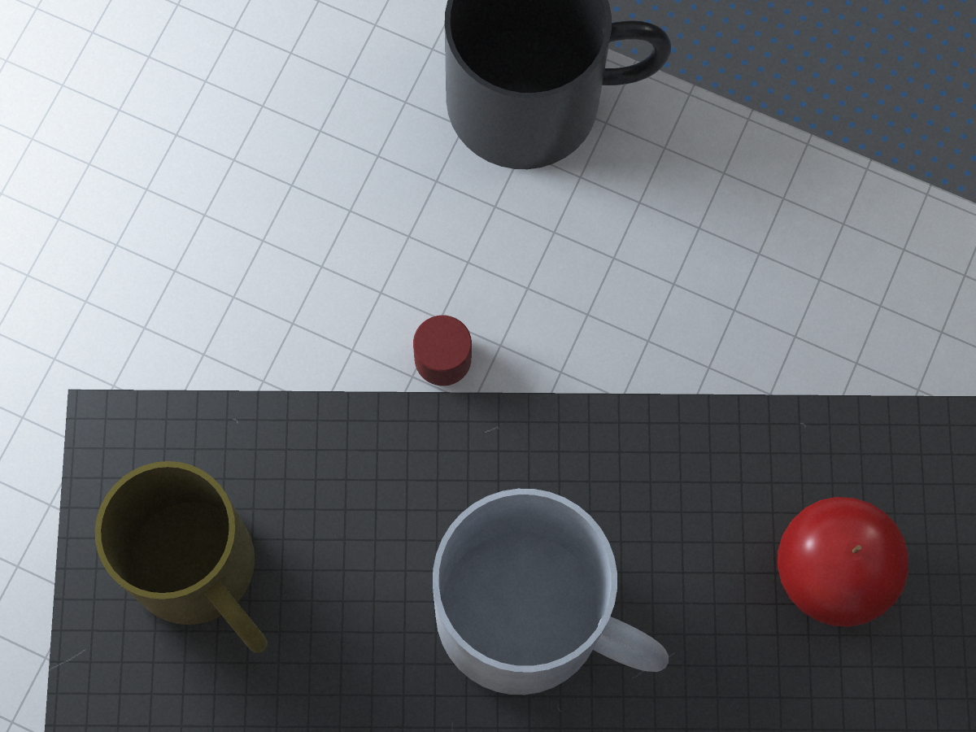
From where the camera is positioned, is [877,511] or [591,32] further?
[591,32]

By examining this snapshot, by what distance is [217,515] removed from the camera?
1.01m

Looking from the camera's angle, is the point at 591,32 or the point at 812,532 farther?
the point at 591,32

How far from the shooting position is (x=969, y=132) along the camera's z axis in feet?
6.92

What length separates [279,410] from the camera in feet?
3.38

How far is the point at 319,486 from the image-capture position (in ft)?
3.34

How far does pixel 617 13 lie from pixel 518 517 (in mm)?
1281

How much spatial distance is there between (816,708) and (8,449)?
18.22 inches

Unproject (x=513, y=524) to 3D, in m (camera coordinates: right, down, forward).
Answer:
(0.014, 0.084, 0.984)

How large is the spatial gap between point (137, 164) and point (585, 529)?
0.35m

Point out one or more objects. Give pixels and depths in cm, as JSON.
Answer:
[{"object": "cylinder", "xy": [442, 350], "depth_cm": 100.9}]

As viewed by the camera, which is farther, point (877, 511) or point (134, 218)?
point (134, 218)

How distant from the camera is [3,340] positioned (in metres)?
1.04

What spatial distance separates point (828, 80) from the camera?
212.5 centimetres

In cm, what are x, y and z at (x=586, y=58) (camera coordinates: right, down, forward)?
(5.8, -17.9, 107.7)

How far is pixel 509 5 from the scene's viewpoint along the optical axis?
1.06 meters

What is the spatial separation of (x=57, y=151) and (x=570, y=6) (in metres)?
0.31

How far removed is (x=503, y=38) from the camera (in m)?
1.09
